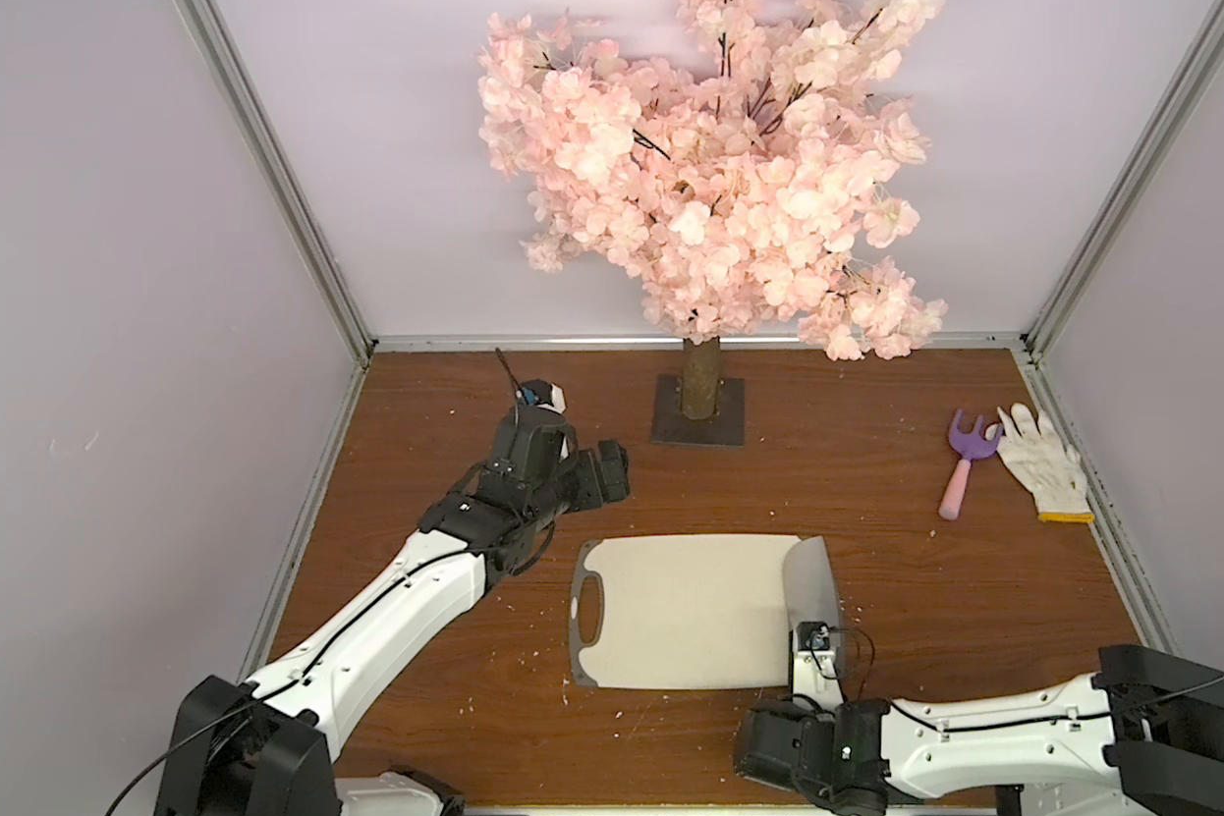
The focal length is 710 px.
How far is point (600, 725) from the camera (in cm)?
84.1
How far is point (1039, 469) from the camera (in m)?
1.063
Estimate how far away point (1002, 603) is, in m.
0.933
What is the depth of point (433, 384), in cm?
120.2
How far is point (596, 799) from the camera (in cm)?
80.1
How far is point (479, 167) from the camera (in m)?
0.752
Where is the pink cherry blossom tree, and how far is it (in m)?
(749, 177), 0.659 m
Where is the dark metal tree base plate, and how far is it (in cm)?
(670, 422), 112.5 cm
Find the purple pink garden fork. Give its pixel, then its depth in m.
(974, 444), 1.075 m
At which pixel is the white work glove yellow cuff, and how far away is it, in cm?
(1055, 474), 105.4 cm
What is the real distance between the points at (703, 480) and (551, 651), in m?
0.333
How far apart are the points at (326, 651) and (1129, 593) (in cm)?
99.2
